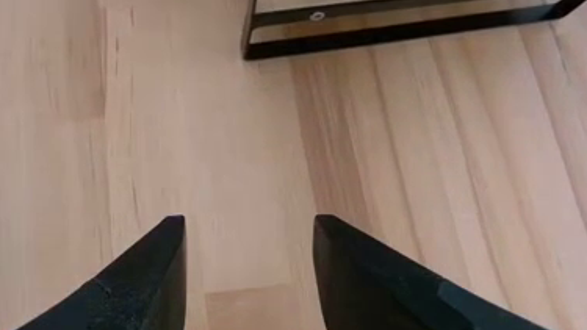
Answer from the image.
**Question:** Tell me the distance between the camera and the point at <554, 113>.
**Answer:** 32.3 centimeters

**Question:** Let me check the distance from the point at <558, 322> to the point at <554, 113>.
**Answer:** 11.8 centimeters

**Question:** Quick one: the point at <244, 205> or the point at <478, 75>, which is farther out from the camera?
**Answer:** the point at <478, 75>

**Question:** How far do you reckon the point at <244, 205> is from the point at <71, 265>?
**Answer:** 9.8 centimeters

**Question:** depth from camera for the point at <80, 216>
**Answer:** 26.2 centimeters

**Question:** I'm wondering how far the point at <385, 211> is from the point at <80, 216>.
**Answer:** 16.7 centimeters

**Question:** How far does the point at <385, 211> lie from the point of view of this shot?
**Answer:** 29.1 centimeters

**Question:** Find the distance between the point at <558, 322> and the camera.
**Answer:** 28.8 centimeters

